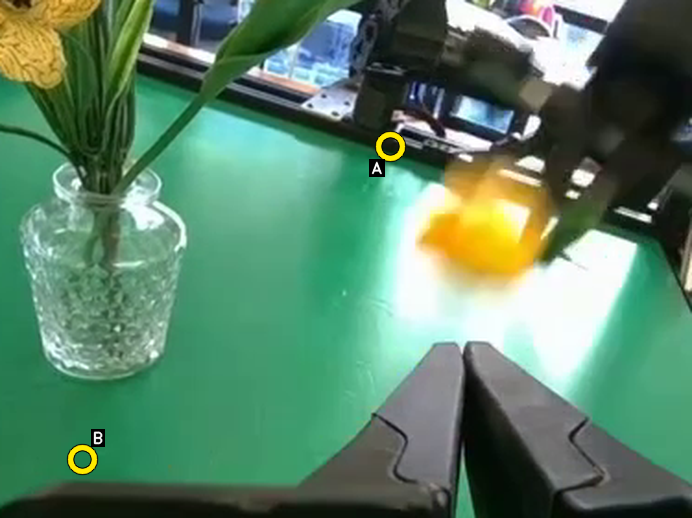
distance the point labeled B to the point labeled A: 52.8 cm
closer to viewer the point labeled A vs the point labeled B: the point labeled B
